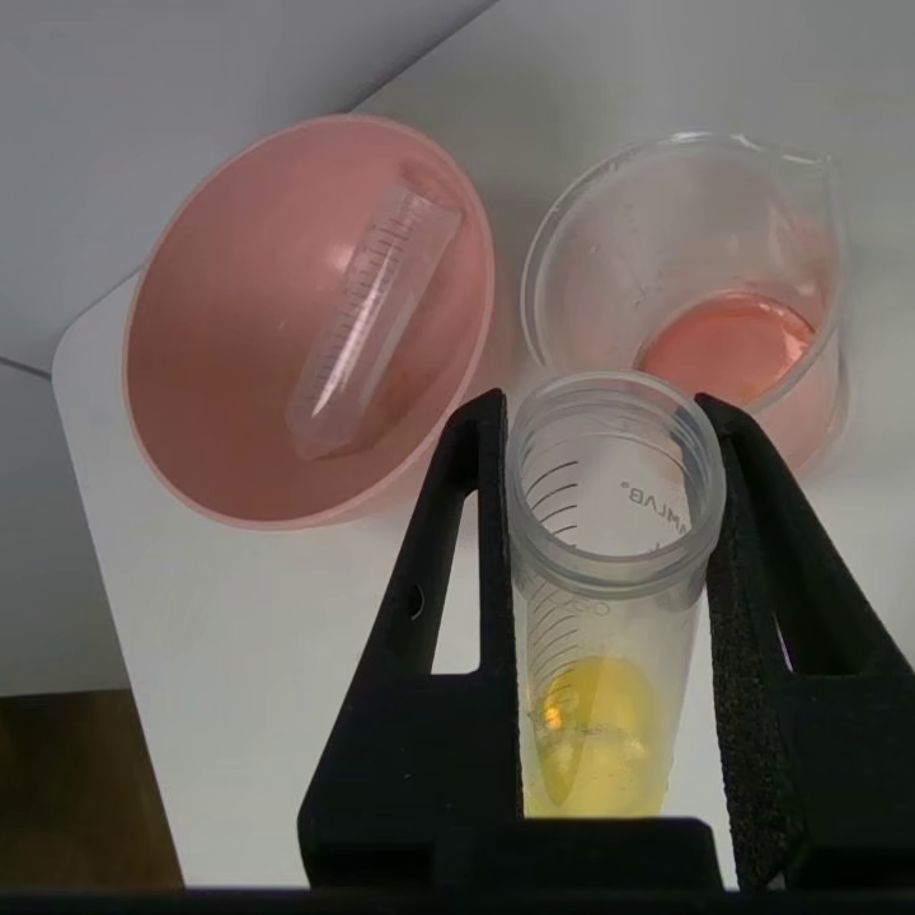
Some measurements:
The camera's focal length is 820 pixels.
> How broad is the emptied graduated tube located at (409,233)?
Close to 2.7 cm.
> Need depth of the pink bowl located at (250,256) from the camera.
Looks like 33.2 cm.
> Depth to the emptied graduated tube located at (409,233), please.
31.1 cm.
